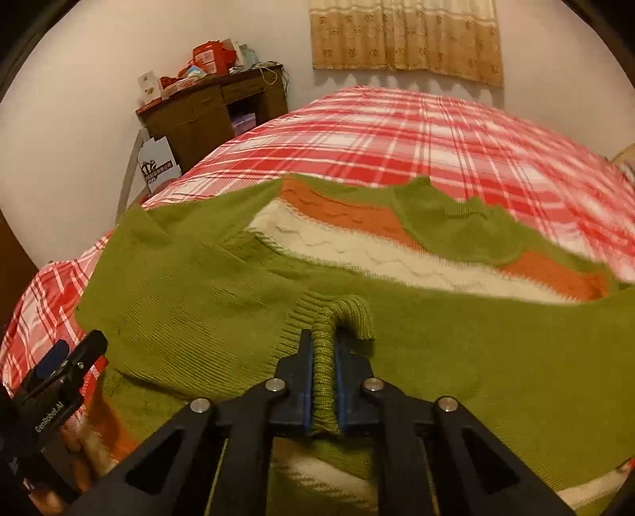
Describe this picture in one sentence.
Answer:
A black two-jawed gripper holds part of a green knit sweater with orange and cream bands, laid on a bed with a red and white cover, with a cluttered wooden desk and a short curtain in the background.
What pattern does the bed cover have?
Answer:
It has a red and white plaid pattern.
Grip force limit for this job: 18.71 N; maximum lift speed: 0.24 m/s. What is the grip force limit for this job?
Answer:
18.71 N
Does the spot at 501,207 fall at a range of less than 3.4 inches from the camera?
Answer:
no
distance camera the green knit sweater at 456,349
I need it in inches. Round it. Say it as you would aloud.
Answer:
four inches
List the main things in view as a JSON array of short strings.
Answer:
["sweater", "bed cover", "black gripper", "wooden desk", "curtain", "wall"]
